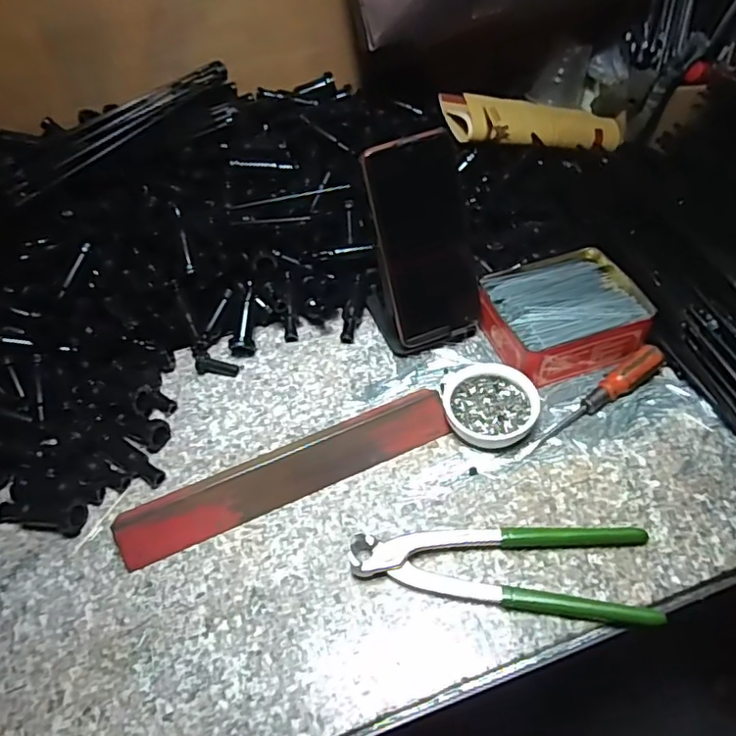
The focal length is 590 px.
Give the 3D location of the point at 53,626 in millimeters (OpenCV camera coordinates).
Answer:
(-213, 175, 399)

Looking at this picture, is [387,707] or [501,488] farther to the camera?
[501,488]

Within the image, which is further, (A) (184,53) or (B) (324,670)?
(A) (184,53)

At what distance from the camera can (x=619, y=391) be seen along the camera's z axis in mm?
475

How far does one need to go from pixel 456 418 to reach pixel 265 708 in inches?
9.37

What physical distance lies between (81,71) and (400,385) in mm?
456

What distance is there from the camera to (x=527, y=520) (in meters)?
0.42

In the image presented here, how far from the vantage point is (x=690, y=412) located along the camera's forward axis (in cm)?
47.4

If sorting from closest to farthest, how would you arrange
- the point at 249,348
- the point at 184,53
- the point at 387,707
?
the point at 387,707
the point at 249,348
the point at 184,53

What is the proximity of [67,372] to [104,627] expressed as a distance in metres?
0.23

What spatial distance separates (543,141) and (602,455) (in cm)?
36.9

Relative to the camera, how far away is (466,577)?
15.69 inches

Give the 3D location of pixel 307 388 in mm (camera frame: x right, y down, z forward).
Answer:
(-54, 18, 521)

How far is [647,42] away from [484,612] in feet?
2.08

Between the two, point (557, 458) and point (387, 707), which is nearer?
point (387, 707)

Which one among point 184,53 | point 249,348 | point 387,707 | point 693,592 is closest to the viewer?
point 387,707

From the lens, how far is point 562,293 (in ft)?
1.72

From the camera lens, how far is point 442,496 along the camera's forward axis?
443mm

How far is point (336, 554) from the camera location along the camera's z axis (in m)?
0.42

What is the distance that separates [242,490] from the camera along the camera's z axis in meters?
0.44

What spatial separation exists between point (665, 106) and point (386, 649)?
0.65 metres

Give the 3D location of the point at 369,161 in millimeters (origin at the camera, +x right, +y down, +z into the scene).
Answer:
(1, -159, 453)

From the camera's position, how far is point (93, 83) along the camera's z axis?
0.61 metres
